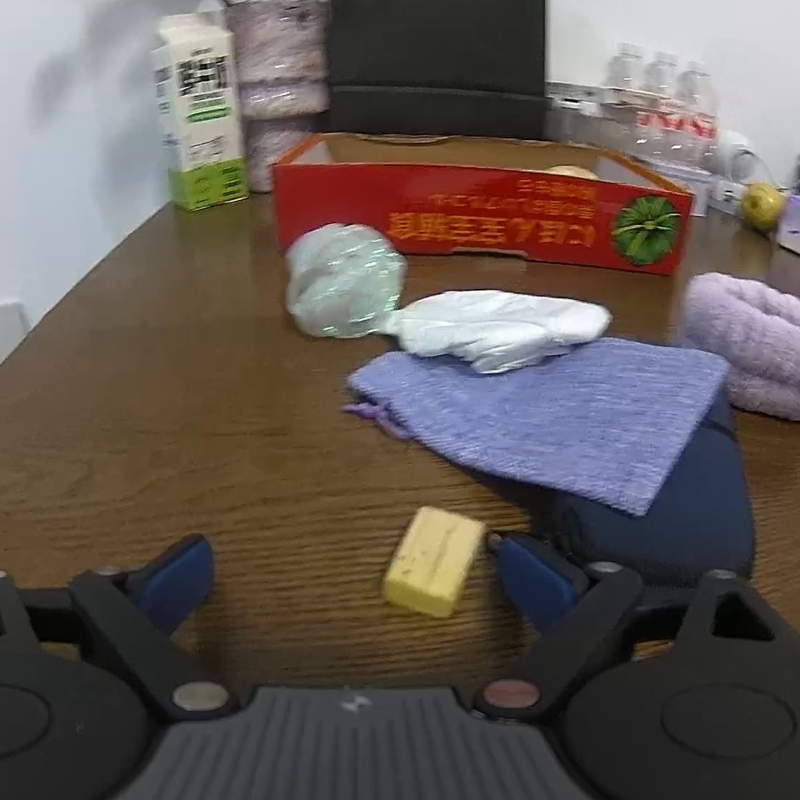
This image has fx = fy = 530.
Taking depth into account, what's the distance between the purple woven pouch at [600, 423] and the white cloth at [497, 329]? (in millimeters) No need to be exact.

68

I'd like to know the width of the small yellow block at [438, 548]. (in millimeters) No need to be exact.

22

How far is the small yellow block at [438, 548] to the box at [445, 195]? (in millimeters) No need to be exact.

282

